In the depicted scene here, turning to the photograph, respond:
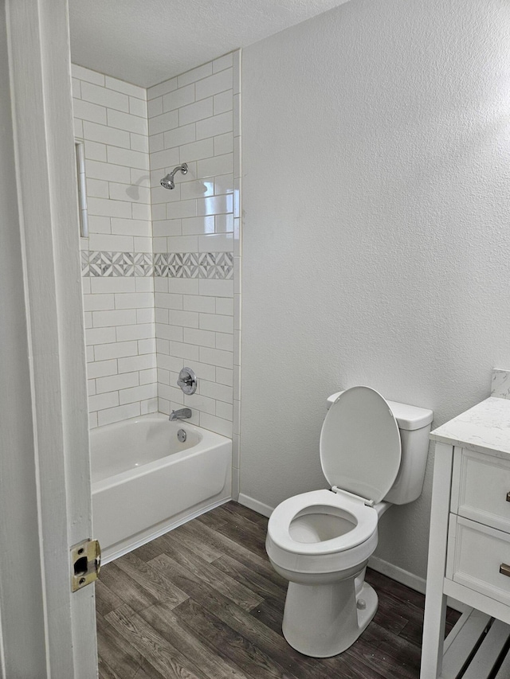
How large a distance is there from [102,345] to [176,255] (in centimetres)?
75

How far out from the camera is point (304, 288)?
93.6 inches

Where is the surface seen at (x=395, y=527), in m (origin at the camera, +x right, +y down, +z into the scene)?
(0.64, 0.86, 2.14)

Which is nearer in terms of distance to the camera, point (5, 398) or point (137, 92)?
point (5, 398)

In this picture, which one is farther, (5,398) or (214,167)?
(214,167)

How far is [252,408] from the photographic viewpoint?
272cm

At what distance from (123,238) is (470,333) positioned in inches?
86.0

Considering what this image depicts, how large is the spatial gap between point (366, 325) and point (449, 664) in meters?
1.32

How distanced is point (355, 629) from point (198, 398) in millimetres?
1616

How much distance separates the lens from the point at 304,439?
2.49m

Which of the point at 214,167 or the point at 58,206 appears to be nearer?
the point at 58,206

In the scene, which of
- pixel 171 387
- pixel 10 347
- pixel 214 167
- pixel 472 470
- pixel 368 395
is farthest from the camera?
pixel 171 387

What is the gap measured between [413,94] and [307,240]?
766mm

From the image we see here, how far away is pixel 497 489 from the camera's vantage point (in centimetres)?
134

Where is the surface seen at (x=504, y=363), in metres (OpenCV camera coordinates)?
(0.94, 0.09, 1.77)

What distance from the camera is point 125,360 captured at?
315cm

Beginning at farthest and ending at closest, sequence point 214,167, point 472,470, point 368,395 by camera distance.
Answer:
point 214,167, point 368,395, point 472,470

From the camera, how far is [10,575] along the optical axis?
0.57 metres

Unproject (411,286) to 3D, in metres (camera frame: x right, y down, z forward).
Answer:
(0.67, -0.23, 1.99)

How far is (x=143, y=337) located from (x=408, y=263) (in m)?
1.92

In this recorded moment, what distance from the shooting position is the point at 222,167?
2.69 meters

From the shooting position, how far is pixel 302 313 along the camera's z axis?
2402 millimetres

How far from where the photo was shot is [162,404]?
3.35 m
